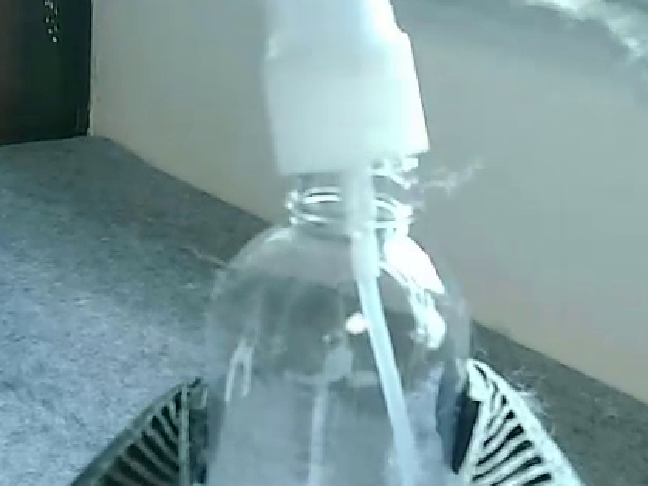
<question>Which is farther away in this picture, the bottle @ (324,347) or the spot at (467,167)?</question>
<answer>My answer is the spot at (467,167).</answer>
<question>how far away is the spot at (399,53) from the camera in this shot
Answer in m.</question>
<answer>Approximately 0.108 m.</answer>
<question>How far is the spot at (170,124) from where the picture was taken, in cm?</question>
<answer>74.1 cm.</answer>
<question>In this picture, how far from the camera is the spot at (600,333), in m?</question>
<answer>It's 0.497 m away.</answer>
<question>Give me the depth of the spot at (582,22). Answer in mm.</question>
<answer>Roughly 454 mm from the viewpoint.</answer>
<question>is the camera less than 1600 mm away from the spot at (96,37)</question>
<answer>yes</answer>
